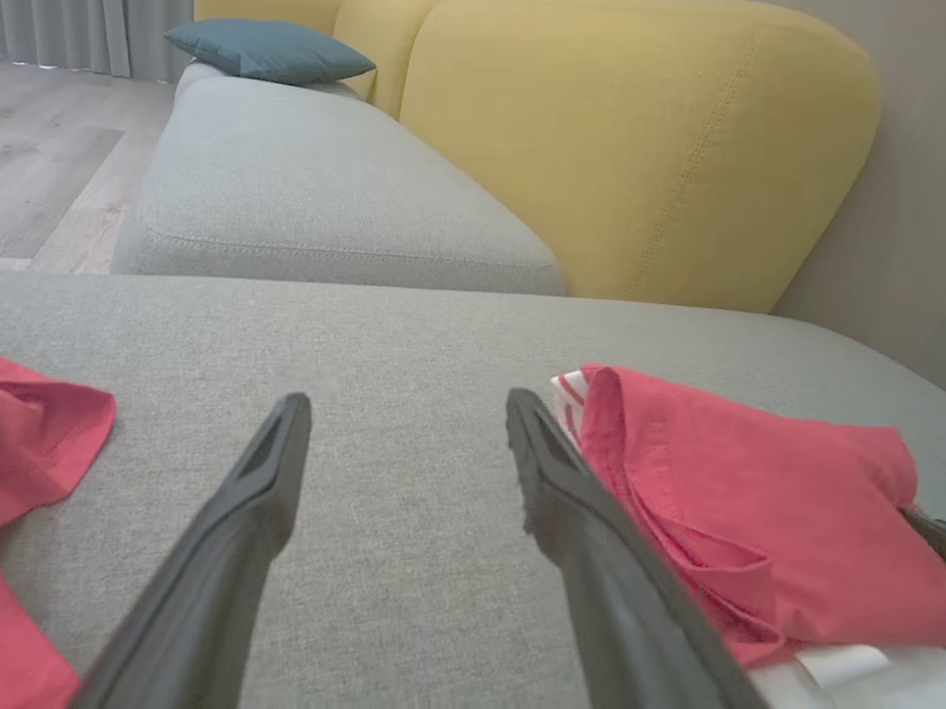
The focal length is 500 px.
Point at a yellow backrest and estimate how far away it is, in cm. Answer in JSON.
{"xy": [656, 118], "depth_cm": 59.1}
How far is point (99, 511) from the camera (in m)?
0.183
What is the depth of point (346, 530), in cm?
19.7
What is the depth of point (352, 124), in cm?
102.3
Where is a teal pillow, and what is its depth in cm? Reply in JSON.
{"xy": [257, 49], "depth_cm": 137.3}
